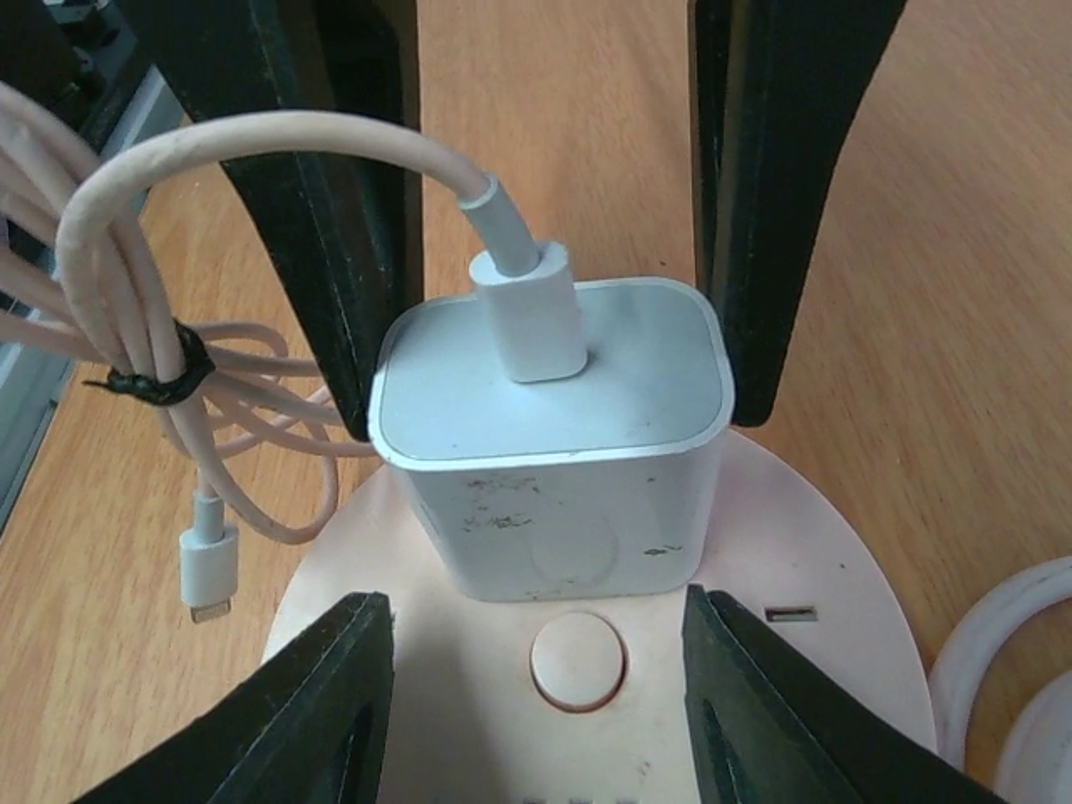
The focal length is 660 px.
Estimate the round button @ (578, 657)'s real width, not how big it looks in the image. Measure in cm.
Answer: 1.4 cm
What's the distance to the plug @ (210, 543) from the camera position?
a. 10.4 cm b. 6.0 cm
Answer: a. 10.4 cm
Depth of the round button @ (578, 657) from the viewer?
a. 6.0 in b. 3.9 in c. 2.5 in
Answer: b. 3.9 in
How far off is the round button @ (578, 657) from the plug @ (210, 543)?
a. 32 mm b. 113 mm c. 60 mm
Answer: c. 60 mm
